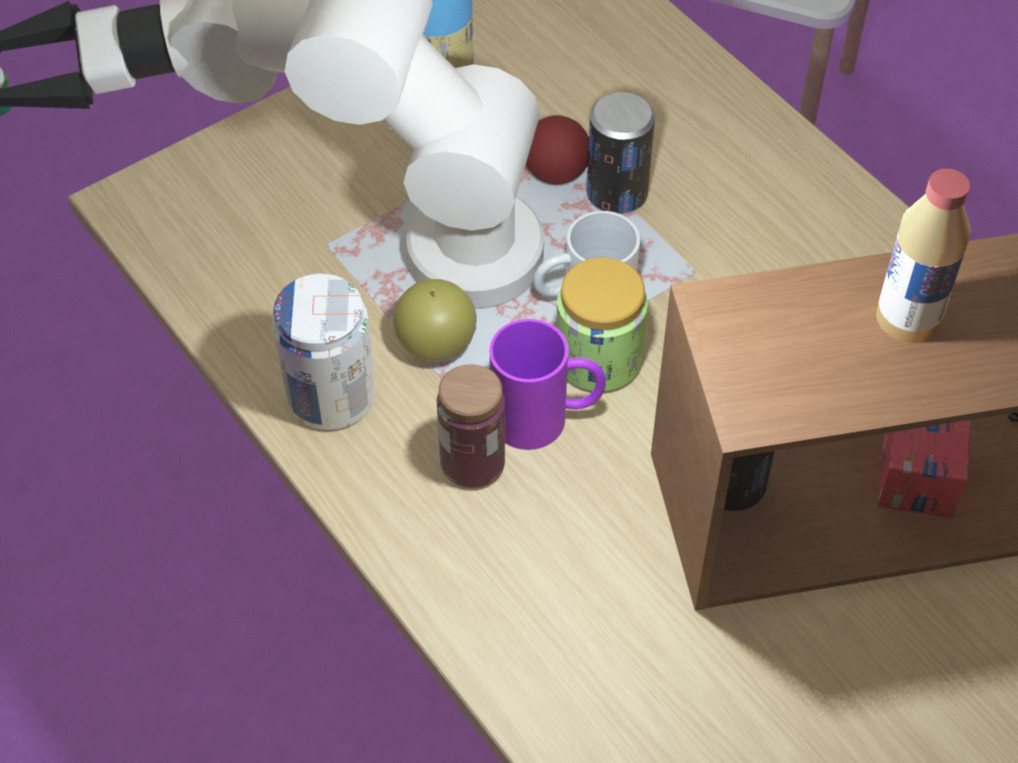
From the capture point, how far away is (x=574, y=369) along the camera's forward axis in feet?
5.423

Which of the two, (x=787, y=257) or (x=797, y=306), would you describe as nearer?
(x=797, y=306)

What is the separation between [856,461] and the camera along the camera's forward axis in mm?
1617

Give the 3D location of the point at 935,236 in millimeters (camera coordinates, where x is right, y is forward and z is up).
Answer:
(322, 1291, 110)

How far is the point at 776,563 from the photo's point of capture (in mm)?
1553

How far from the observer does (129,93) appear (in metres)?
3.050

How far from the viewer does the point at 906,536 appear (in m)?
1.569

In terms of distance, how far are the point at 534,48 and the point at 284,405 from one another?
55.9 centimetres

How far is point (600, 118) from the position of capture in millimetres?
1725

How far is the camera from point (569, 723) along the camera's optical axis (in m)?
1.471

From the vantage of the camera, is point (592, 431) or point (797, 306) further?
point (592, 431)

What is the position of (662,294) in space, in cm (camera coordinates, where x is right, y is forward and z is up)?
(15.8, 174.8, 8.9)

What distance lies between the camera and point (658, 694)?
1487 millimetres

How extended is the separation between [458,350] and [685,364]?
31.9cm

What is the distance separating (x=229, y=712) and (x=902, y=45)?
1719 mm

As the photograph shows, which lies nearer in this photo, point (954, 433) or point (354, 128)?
point (954, 433)

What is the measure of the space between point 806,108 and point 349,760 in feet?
3.962
